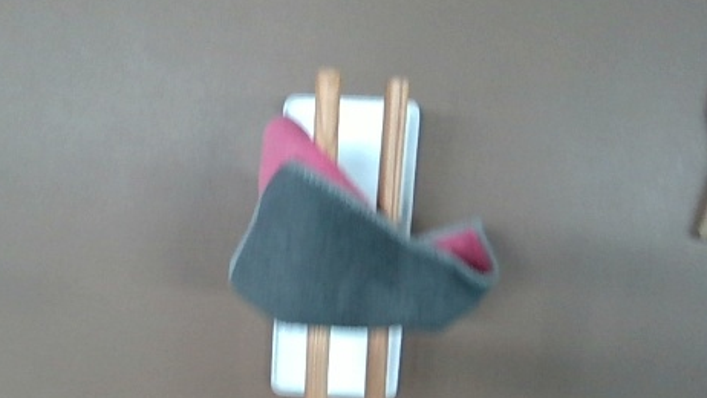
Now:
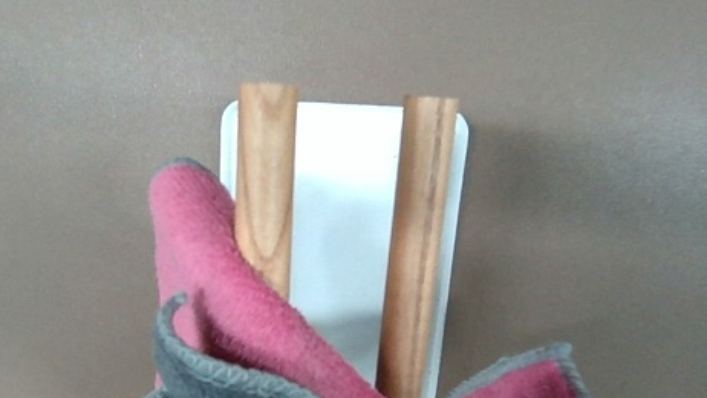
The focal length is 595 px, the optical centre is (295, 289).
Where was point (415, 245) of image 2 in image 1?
[392, 148]
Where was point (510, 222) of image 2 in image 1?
[446, 166]
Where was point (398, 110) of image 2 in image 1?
[381, 97]
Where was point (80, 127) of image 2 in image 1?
[200, 112]
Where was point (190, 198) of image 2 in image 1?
[290, 125]
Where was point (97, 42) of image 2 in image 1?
[213, 64]
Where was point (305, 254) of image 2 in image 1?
hidden
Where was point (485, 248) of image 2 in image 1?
[433, 181]
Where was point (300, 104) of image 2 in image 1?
[328, 99]
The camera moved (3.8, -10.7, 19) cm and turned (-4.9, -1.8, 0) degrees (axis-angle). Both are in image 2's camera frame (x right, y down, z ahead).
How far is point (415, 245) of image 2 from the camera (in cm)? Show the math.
In image 1: (392, 148)
Lens distortion: small
Without the rotation = (392, 148) rotated by (4.9, 1.8, 0) degrees = (414, 92)
Parallax in y = 92 - 245 = -153 px
Pixels from centre = 92 - 289 = -197 px
Depth = (focal length · move down - pixels from centre · move ahead) / parallax = (595 · (-10.7) - (-197) · 19) / (-153) = (-6366.5 - (-3743)) / (-153) = -2623.5 / (-153) = 17.1 cm
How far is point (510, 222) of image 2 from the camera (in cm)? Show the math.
In image 1: (446, 166)
Lens distortion: small
Without the rotation = (446, 166) rotated by (4.9, 1.8, 0) degrees = (470, 111)
Parallax in y = 111 - 222 = -111 px
Pixels from centre = 111 - 289 = -178 px
Depth = (focal length · move down - pixels from centre · move ahead) / parallax = (595 · (-10.7) - (-178) · 19) / (-111) = (-6366.5 - (-3382)) / (-111) = -2984.5 / (-111) = 26.9 cm
